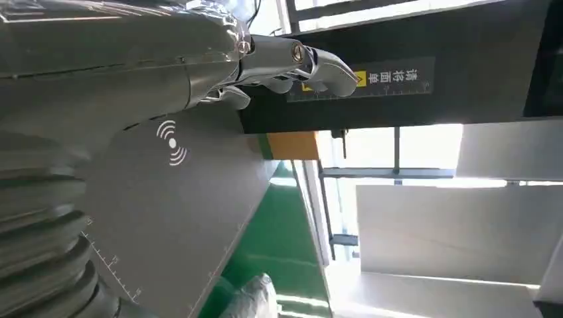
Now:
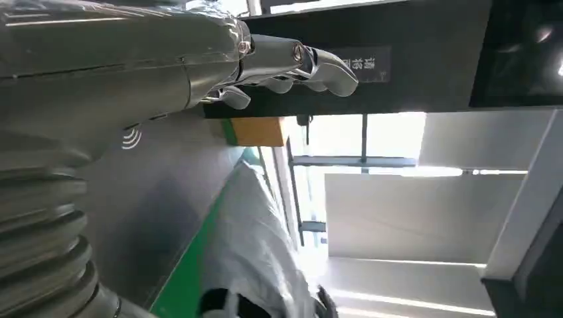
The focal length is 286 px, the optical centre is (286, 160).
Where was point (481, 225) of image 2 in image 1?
[530, 242]
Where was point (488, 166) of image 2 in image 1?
[537, 177]
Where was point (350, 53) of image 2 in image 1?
[390, 65]
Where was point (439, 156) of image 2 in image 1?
[479, 167]
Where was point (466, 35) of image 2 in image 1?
[518, 41]
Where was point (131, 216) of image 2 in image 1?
[175, 232]
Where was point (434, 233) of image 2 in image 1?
[476, 249]
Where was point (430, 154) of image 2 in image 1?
[469, 165]
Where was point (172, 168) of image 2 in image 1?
[212, 183]
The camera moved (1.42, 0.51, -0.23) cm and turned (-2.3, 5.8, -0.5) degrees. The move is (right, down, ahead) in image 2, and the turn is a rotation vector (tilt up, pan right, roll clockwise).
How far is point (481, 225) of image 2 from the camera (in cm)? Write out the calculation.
Match in image 1: (530, 242)
Lens distortion: small
Corrected for the turn = (530, 242) rotated by (2.3, -5.8, 0.5) degrees = (481, 226)
Shift in y = 226 - 225 = 1 px, too small to triangulate
Depth by eye ≈ 345.0 cm
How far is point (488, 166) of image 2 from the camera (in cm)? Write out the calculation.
Match in image 1: (537, 177)
Lens distortion: small
Corrected for the turn = (537, 177) rotated by (2.3, -5.8, 0.5) degrees = (489, 167)
Shift in x = 489 - 488 = 1 px, too small to triangulate
Depth by eye ≈ 304.8 cm
